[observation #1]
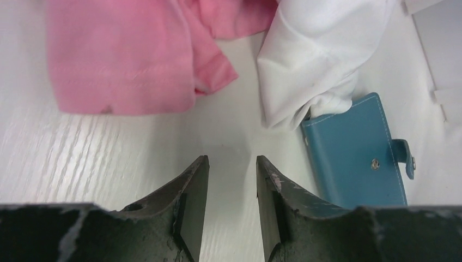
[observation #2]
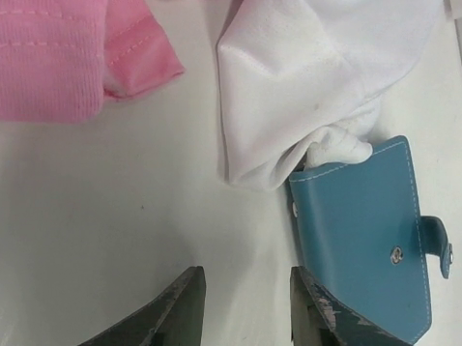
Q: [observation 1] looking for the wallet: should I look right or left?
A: Right.
